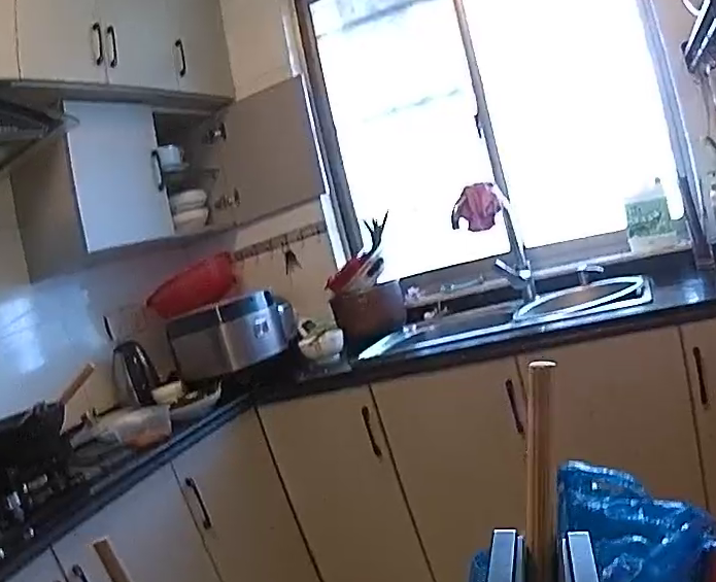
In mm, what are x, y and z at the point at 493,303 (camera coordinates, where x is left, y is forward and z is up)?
(-407, 1872, -36)

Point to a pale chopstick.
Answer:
(540, 478)

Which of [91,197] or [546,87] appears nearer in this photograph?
[91,197]

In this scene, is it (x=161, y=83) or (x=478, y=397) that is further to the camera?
(x=161, y=83)

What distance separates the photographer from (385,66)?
211.7 cm

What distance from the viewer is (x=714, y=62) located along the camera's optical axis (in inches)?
54.67

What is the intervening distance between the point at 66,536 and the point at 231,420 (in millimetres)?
601

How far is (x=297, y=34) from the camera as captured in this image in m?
2.152

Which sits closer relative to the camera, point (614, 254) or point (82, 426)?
point (82, 426)

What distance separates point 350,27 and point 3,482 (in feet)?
5.853

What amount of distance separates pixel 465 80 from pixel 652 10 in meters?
0.645

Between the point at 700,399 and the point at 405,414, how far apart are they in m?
0.696

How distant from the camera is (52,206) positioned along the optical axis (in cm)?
162.6

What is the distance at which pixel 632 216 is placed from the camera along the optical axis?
5.736 feet

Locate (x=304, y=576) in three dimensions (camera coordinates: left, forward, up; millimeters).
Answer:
(185, 1681, -796)

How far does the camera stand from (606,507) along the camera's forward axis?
2.484 feet

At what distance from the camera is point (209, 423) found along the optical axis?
1.512 m

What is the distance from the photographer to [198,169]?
2.224 m
